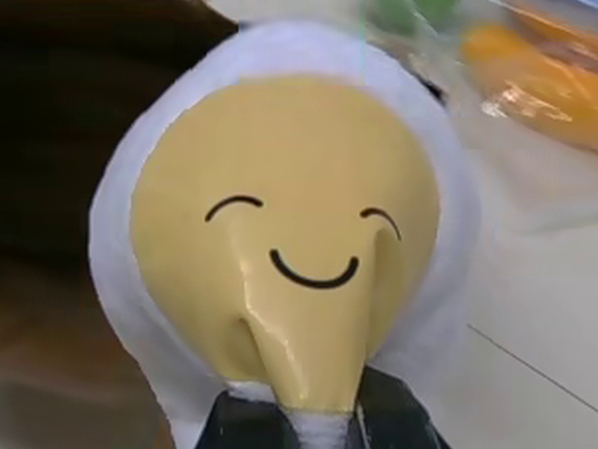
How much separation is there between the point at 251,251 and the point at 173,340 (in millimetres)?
17

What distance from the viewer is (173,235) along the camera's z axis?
0.314ft

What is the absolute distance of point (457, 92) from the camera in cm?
47.5

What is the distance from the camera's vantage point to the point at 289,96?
10.5 cm

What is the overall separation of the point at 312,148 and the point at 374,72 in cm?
2.1

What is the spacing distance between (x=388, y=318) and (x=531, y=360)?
9.90 inches

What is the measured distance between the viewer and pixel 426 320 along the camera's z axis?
105 millimetres

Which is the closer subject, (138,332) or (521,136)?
(138,332)

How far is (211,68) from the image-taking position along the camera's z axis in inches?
4.49

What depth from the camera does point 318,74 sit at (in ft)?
0.358

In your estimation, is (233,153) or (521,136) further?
(521,136)

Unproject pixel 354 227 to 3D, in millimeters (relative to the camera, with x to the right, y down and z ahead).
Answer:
(6, 0, 93)

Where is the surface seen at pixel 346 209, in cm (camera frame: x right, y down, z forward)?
(0.6, -0.2, 9.5)

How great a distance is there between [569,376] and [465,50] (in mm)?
229

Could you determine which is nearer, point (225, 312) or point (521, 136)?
point (225, 312)

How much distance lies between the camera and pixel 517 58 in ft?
1.517

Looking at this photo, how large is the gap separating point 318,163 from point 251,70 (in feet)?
0.066

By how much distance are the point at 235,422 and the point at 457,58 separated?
44.1 cm

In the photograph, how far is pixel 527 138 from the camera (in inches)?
17.71

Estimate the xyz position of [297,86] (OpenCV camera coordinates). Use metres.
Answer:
(0.000, -0.018, 0.107)

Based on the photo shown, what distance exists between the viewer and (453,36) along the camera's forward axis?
50.0 centimetres
